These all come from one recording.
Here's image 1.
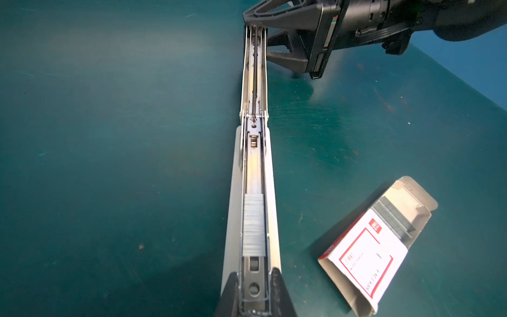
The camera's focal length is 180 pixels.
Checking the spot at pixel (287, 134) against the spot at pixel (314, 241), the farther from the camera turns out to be the spot at pixel (287, 134).
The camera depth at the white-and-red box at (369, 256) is thirteen centimetres.
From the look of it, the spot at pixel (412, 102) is thirty centimetres from the camera.
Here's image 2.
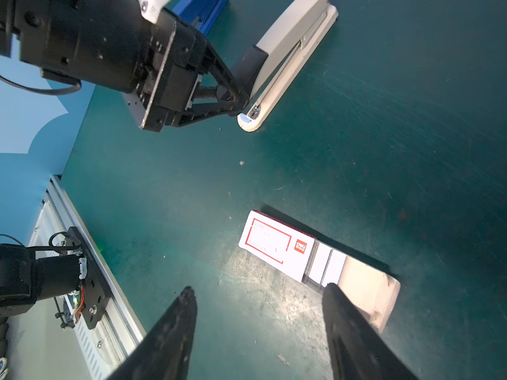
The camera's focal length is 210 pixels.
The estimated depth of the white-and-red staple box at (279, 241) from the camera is twenty-one centimetres.
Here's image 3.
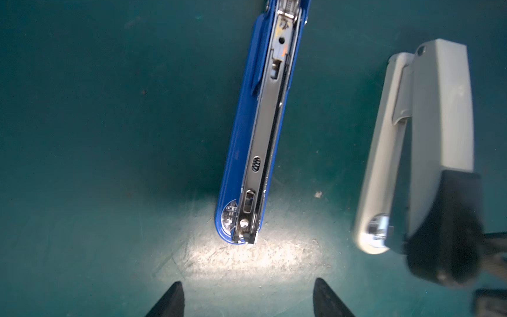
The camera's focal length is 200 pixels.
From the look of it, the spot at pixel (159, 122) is fourteen centimetres from the camera.
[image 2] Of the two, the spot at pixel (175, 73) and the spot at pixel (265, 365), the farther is the spot at pixel (265, 365).
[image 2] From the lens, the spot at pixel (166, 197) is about thirty-two centimetres away.
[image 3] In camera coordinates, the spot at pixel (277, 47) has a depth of twelve centimetres.
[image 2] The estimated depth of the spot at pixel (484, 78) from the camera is fifteen centimetres.
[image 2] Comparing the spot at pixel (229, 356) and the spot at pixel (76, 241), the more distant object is the spot at pixel (76, 241).
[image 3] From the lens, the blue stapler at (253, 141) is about twelve centimetres away.
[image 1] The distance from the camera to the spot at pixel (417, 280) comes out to fourteen centimetres.
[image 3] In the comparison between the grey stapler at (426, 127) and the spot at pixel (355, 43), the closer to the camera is the grey stapler at (426, 127).
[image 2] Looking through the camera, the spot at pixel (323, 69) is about twenty-two centimetres away.
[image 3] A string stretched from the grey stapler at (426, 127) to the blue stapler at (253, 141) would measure twelve centimetres.
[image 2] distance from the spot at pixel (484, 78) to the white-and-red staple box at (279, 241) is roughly twenty centimetres
